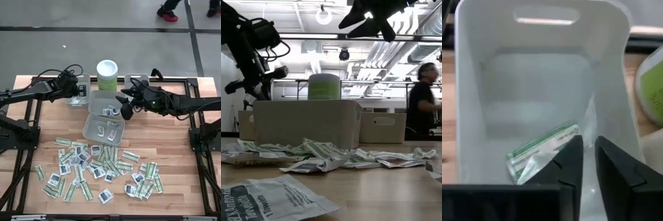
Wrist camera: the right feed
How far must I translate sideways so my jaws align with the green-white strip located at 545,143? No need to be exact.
0.03 metres left
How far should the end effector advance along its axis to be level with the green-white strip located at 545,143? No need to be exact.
0.08 metres
